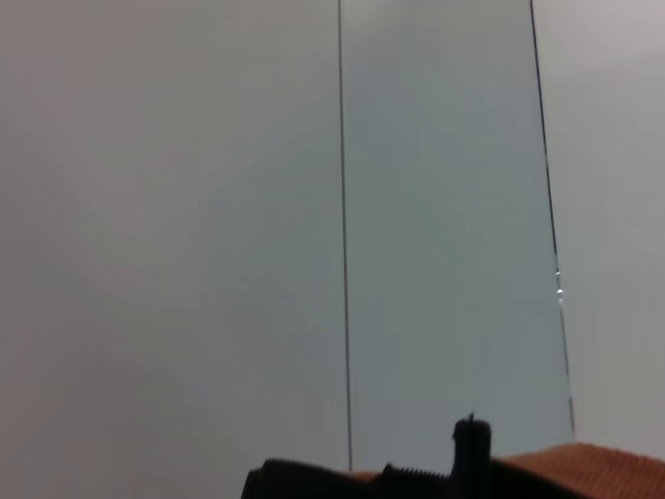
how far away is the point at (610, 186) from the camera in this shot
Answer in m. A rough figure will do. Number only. 0.86
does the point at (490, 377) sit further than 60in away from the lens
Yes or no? no
